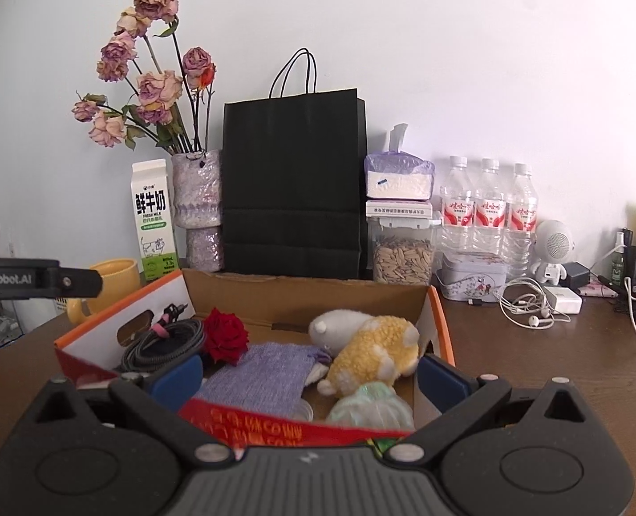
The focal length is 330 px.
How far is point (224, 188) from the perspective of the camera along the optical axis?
0.577 metres

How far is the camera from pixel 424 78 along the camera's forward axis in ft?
1.729

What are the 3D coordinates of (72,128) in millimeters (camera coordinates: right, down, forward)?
(-779, -431, 783)

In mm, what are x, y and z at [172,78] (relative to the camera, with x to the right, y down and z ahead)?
(-240, -305, 455)

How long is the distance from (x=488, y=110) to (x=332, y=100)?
293 mm

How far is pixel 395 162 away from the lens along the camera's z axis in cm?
46.2

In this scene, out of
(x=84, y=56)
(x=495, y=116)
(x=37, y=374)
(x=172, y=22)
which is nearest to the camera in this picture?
(x=37, y=374)

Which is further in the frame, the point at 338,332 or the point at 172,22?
the point at 172,22

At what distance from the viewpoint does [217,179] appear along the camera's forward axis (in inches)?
23.04

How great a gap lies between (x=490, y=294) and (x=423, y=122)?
12.81 inches

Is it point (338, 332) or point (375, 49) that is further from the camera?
point (375, 49)

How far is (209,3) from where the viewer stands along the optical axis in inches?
22.62

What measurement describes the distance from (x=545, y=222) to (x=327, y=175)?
41.3 cm

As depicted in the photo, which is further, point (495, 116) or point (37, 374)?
point (495, 116)

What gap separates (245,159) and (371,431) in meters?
0.504

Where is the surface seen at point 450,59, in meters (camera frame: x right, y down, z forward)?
(0.248, -0.375, 0.502)

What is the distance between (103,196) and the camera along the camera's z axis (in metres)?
0.806

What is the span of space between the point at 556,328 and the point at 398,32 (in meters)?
0.576

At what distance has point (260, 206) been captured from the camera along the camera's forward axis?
0.566 meters

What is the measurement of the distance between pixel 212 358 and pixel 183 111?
1.773ft

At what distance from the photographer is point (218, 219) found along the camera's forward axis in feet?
1.976

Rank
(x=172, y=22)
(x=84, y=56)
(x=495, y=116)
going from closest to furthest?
(x=172, y=22) → (x=495, y=116) → (x=84, y=56)

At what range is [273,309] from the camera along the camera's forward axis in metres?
0.407
